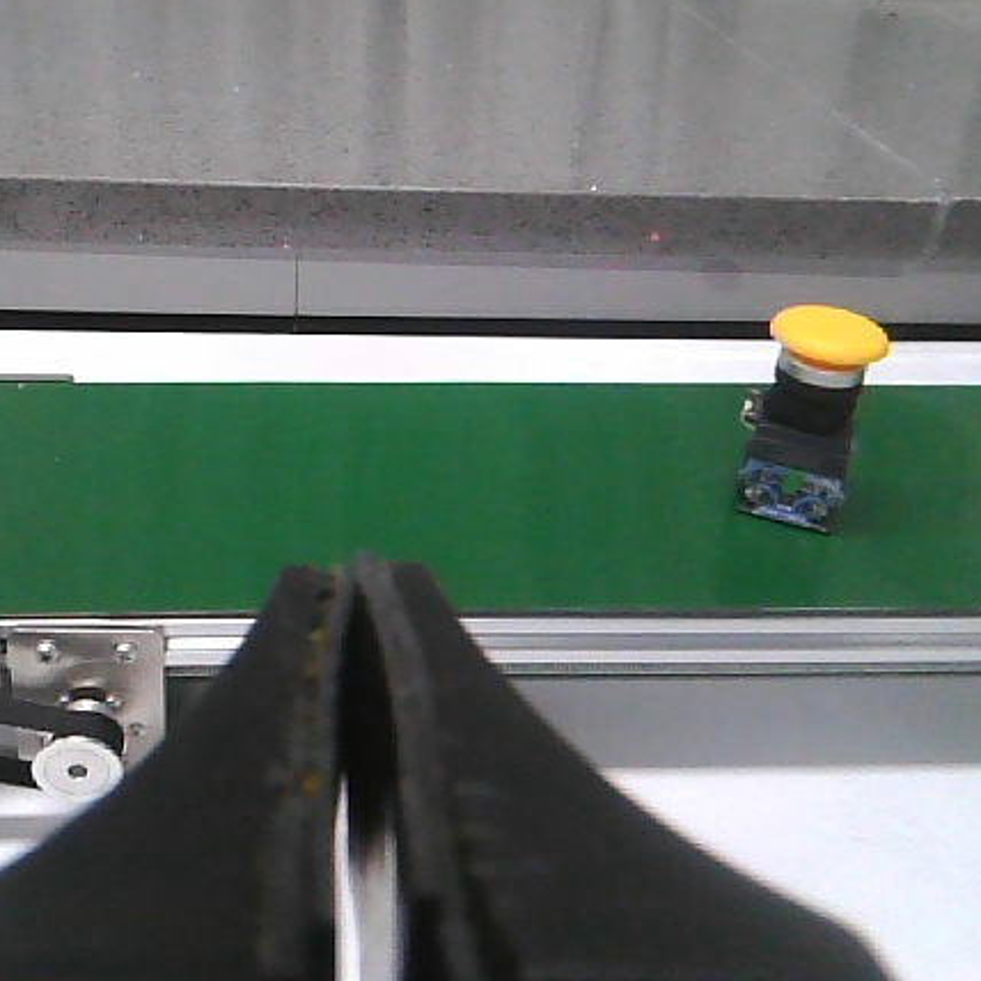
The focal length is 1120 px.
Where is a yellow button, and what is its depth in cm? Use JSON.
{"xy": [830, 338], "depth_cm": 40.1}
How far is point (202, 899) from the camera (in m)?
0.061
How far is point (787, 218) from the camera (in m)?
0.646
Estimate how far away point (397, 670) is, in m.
0.093
